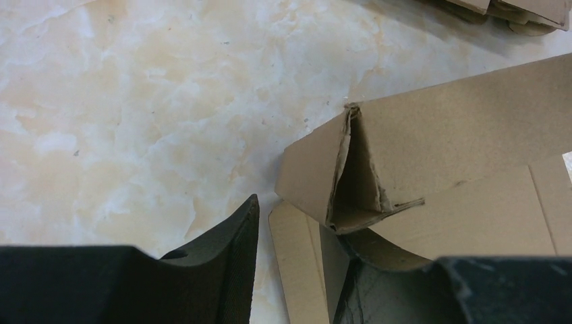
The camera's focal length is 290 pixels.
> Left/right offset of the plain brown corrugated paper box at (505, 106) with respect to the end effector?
Right: 6.5 centimeters.
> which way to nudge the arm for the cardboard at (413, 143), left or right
Right.
